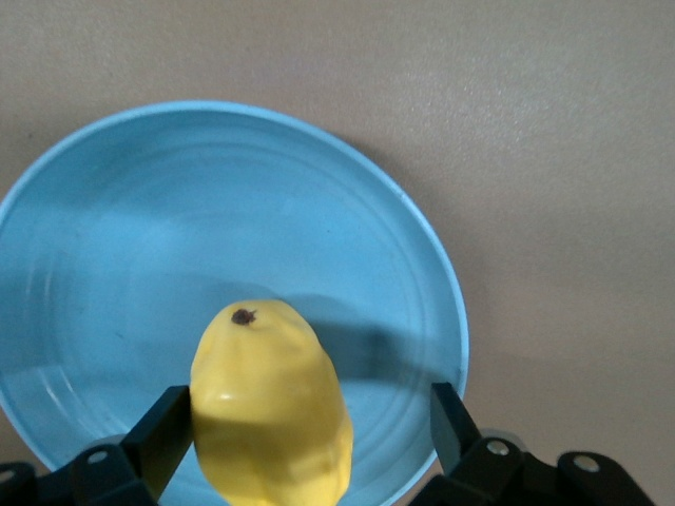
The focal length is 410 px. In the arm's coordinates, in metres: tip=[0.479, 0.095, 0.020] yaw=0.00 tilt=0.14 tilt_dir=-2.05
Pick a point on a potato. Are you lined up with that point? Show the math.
Potato: pixel (269, 405)
Spot straight below the gripper: (313, 403)
Offset right in the image ≈ -0.010 m
Offset up in the image ≈ 0.020 m
Image right, in the arm's axes = (cos(yaw), sin(yaw)) = (cos(0.00), sin(0.00)) = (1.000, 0.000)
Image up, in the arm's axes = (-sin(yaw), cos(yaw)) = (0.000, 1.000)
Move = offset right × image right + offset up × image up = -0.010 × (1.000, 0.000) + 0.020 × (0.000, 1.000) = (-0.010, 0.020) m
New position = tip + move = (0.479, 0.095) + (-0.010, 0.020) = (0.469, 0.115) m
Distance to move = √((-0.010)² + 0.020²) = 0.022 m
Lined up (within 0.02 m)? 0.022 ≥ 0.02, so no
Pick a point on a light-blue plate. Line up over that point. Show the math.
Light-blue plate: pixel (212, 211)
Spot straight below the gripper: (313, 403)
Offset right in the image ≈ -0.042 m
Offset up in the image ≈ 0.075 m
Image right, in the arm's axes = (cos(yaw), sin(yaw)) = (cos(0.00), sin(0.00)) = (1.000, 0.000)
Image up, in the arm's axes = (-sin(yaw), cos(yaw)) = (0.000, 1.000)
Move = offset right × image right + offset up × image up = -0.042 × (1.000, 0.000) + 0.075 × (0.000, 1.000) = (-0.042, 0.075) m
New position = tip + move = (0.479, 0.095) + (-0.042, 0.075) = (0.437, 0.170) m
Distance to move = √((-0.042)² + 0.075²) = 0.086 m
Lined up before the move (within 0.02 m)? 0.086 ≥ 0.02, so no
